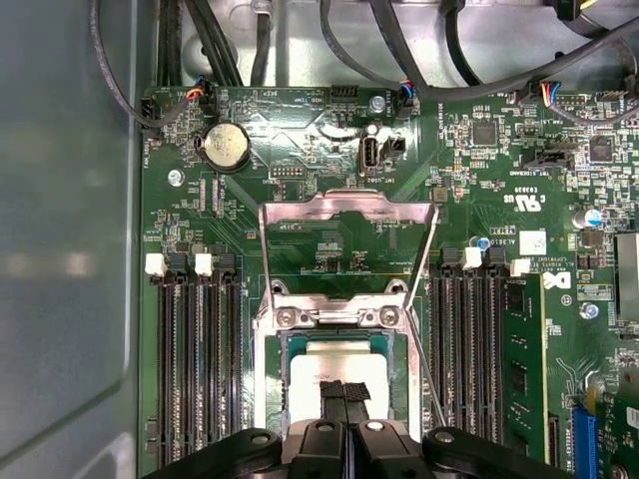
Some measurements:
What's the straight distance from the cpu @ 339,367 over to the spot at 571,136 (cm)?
Around 15.8 centimeters.
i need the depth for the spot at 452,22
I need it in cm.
Around 19.6 centimeters.
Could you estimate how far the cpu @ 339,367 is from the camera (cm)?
Around 17.3 centimeters.
